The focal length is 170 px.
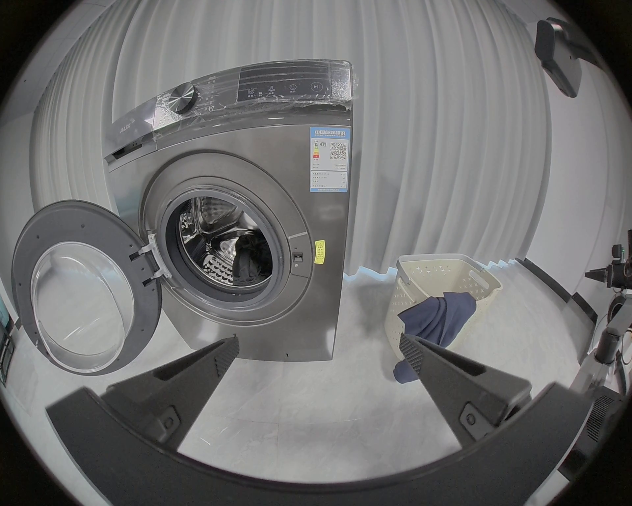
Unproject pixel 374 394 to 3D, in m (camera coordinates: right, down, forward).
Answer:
(0.203, 0.486, 0.459)

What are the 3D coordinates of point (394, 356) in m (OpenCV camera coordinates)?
(0.319, 0.417, 0.584)

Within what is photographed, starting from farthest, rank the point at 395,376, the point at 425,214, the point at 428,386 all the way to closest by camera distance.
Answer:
the point at 425,214, the point at 395,376, the point at 428,386

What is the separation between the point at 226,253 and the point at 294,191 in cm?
51.3

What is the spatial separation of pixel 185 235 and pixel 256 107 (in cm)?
57.6

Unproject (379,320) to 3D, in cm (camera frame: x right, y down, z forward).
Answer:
(30.7, 32.3, 75.8)

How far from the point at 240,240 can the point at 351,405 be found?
69.5cm

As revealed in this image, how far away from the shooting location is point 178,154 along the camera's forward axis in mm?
243

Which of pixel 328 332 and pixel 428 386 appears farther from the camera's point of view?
pixel 328 332

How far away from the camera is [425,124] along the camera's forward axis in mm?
649

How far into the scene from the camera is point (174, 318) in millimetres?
466

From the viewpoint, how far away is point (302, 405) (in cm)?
43.9

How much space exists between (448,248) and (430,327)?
0.92 meters

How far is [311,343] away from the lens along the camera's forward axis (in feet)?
1.66

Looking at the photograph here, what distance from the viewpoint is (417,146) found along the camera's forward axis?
0.72 m

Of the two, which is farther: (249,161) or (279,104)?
(249,161)

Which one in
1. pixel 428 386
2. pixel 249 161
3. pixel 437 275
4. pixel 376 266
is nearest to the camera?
pixel 428 386

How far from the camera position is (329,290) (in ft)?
1.31

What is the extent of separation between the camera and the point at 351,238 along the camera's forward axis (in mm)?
939

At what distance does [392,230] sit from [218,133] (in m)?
0.90

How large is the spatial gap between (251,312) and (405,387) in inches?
23.17

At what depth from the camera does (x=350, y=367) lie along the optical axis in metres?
0.56

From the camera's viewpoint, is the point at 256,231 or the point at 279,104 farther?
the point at 256,231
